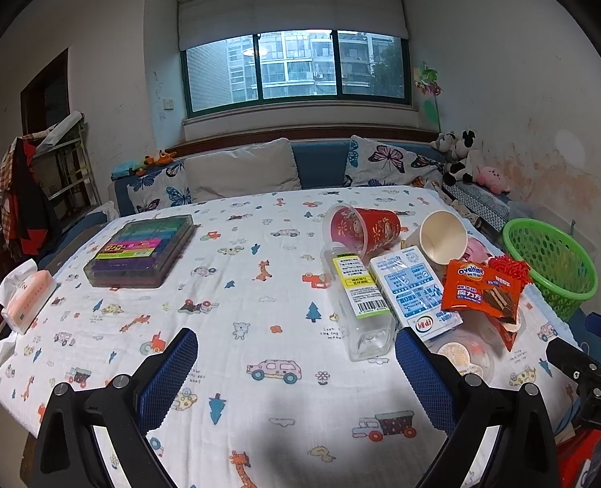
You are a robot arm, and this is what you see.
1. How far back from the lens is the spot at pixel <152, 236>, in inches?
The camera is 16.6 inches from the spot at pixel <152, 236>.
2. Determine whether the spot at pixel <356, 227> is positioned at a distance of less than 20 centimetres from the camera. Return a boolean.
false
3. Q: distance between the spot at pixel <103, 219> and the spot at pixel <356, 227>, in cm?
About 167.3 centimetres.
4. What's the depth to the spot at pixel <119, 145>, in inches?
Maybe 51.5 inches.
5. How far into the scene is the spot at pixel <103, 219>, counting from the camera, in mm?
Looks like 1264 millimetres.
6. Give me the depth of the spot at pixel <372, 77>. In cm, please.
The camera is 180.7 centimetres from the spot at pixel <372, 77>.
